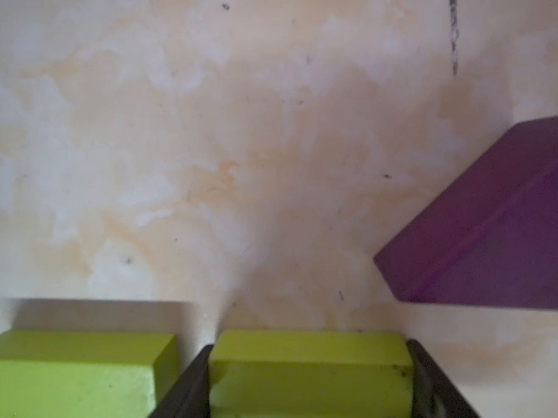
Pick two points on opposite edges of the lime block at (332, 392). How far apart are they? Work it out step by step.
Actual size ≈ 5.8 cm
Edges: (210, 389), (413, 394)
Apparent size = √((413 - 210)² + (394 - 389)²) = 203 px
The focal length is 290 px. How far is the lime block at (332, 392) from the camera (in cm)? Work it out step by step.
Depth = focal length · actual size / apparent size = 290 · 5.8 / 203 = 8.3 cm
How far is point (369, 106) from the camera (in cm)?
8.5
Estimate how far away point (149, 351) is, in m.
0.089
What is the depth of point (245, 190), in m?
0.090
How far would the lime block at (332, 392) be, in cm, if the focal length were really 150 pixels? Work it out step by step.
Depth = focal length · actual size / apparent size = 150 · 5.8 / 203 = 4.3 cm
